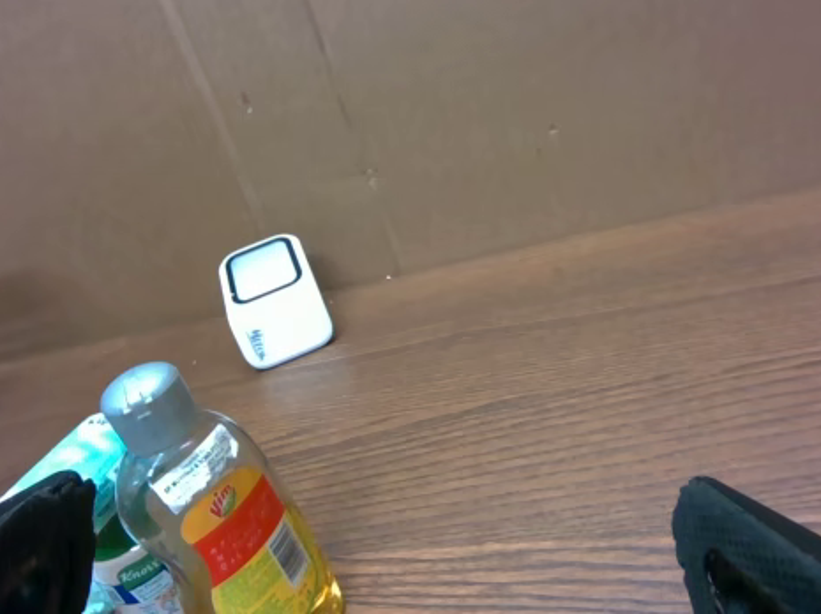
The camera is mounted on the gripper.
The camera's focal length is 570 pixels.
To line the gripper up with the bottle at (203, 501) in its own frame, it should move 8 centimeters to the left and 10 centimeters down.
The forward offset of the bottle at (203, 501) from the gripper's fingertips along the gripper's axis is 10 centimeters.
